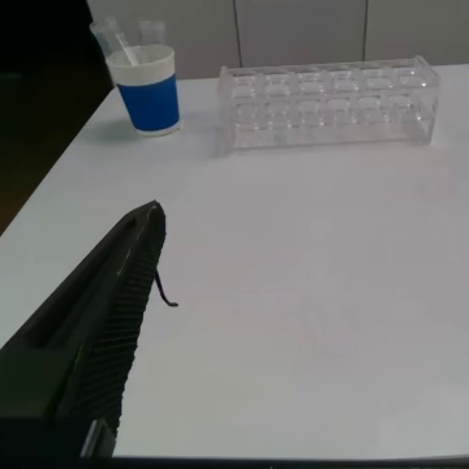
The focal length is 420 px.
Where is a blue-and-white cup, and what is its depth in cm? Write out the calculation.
Location: (146, 84)
Edge pixels: (139, 45), (146, 134)
Apparent span = √((146 - 139)² + (134 - 45)²) = 89 px
Physical span ≈ 10.5 cm
Distance = focal length × physical span / apparent span = 420 × 10.5 / 89 = 49.6 cm
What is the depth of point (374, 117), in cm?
47.3
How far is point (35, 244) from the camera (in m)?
0.376
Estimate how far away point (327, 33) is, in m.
1.310
